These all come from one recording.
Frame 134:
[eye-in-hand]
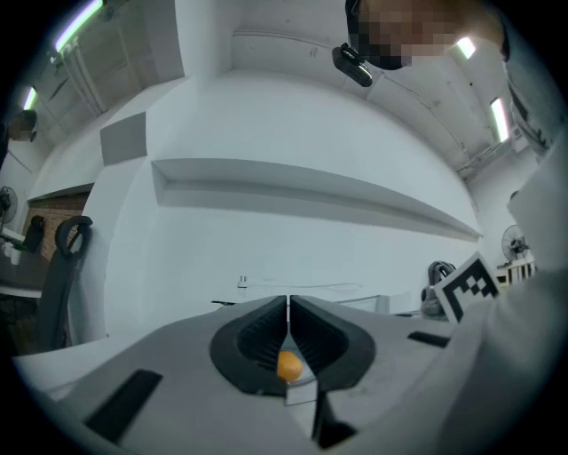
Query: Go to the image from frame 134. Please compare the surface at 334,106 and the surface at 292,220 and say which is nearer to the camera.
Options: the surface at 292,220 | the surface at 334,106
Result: the surface at 292,220
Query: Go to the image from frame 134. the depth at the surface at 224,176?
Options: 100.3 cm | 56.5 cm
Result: 56.5 cm
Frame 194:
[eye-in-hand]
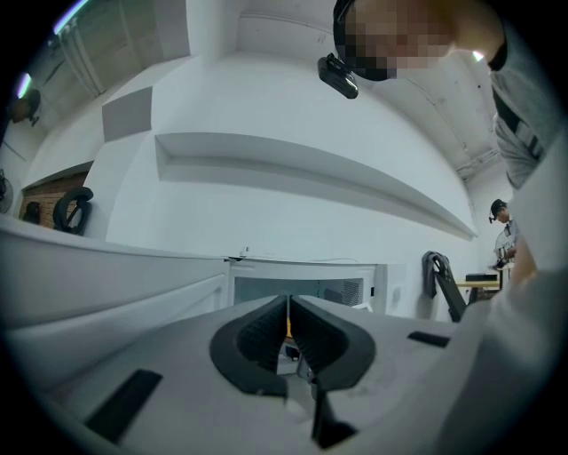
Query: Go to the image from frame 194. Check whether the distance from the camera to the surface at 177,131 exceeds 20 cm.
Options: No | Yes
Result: Yes
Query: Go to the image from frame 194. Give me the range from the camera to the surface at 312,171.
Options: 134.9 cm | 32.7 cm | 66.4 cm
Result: 66.4 cm
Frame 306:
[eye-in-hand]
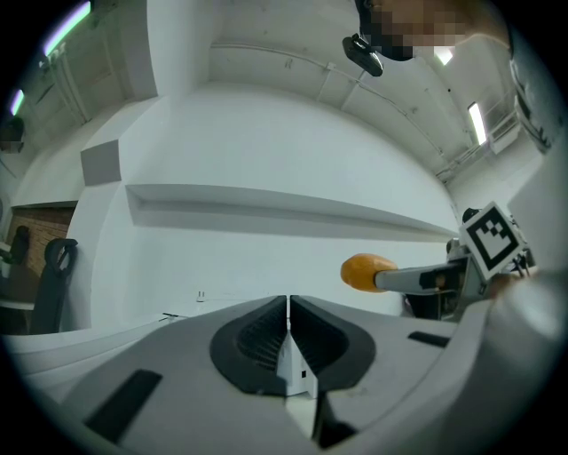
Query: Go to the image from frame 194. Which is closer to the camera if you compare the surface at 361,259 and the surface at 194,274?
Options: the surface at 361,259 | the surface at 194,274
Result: the surface at 194,274
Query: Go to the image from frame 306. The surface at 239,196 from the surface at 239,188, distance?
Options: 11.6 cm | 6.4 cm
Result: 6.4 cm
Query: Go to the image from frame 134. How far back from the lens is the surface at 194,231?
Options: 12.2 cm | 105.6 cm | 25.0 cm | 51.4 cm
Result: 51.4 cm
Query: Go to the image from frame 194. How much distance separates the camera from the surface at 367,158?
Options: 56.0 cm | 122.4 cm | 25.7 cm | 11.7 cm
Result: 56.0 cm
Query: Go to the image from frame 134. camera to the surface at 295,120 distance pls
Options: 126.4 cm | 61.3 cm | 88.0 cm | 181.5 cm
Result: 61.3 cm
